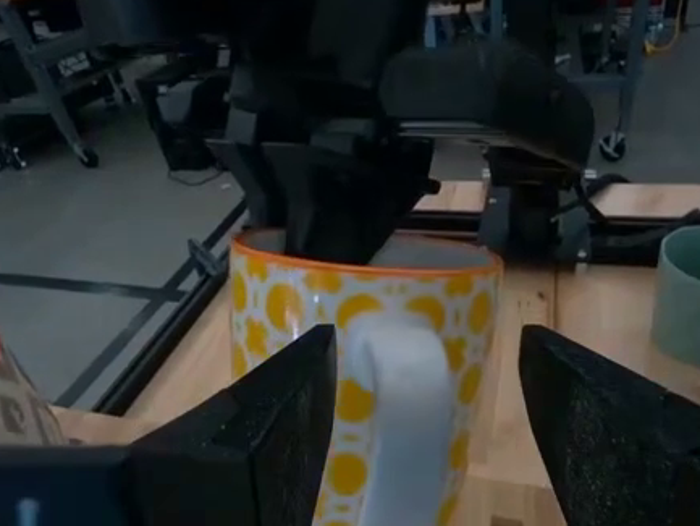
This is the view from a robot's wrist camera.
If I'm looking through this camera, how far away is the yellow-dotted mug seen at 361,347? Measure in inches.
Around 4.6 inches.
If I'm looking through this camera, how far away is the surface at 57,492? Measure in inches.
Around 1.4 inches.
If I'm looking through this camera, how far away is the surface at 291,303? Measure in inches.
Around 4.9 inches.
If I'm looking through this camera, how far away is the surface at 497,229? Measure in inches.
Around 24.1 inches.
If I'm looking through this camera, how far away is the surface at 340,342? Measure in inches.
Around 4.7 inches.
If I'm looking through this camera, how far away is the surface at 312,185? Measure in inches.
Around 6.5 inches.
